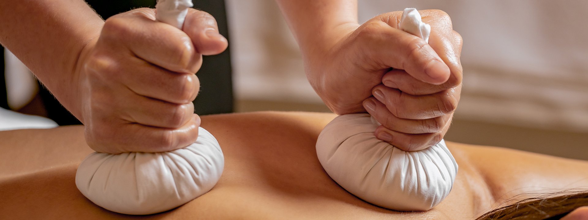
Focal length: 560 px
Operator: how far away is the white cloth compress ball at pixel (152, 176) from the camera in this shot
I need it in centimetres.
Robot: Depth: 37.1 cm.
